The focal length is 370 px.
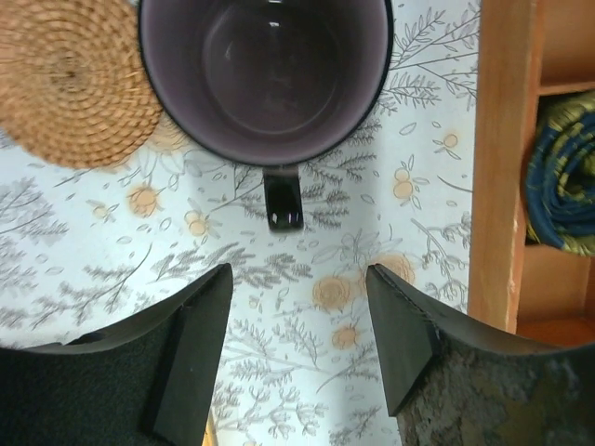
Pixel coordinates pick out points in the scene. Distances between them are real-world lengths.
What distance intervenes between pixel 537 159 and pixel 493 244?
6.3 cm

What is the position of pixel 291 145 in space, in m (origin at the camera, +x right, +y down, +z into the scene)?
(-0.004, -0.032, 0.144)

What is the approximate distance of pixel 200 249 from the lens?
0.812ft

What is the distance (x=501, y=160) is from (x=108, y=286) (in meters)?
0.266

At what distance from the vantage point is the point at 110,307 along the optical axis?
25.8 centimetres

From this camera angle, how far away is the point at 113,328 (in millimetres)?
82

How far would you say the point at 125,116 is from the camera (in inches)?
8.42

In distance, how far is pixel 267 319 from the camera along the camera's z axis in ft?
0.873

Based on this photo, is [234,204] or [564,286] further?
[564,286]

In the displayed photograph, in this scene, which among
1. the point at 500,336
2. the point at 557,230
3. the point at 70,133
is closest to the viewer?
the point at 500,336

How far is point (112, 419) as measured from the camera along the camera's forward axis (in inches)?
2.40

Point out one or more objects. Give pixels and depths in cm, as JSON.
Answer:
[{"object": "blue patterned cloth", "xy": [562, 177], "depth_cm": 20.1}, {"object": "grey-purple cup", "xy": [264, 74], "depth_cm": 20.7}]

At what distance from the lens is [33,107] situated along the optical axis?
0.690 feet

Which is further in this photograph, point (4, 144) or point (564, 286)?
point (564, 286)

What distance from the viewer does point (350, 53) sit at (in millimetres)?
174

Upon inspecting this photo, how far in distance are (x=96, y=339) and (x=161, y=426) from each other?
0.075 ft

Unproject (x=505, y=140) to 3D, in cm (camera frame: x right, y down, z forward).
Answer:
(11.3, -4.8, 19.9)

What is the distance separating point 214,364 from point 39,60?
0.201 meters
